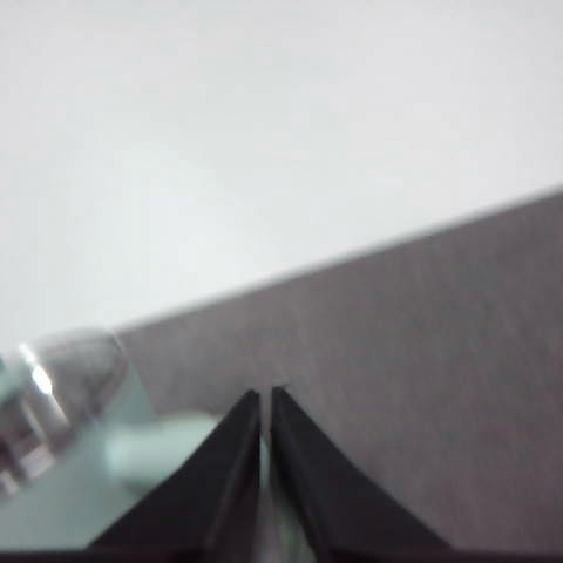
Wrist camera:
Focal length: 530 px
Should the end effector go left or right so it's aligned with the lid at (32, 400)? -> Left.
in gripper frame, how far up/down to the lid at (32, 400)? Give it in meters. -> Down 0.115 meters.
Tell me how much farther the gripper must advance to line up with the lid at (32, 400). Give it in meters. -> 0.174 meters.
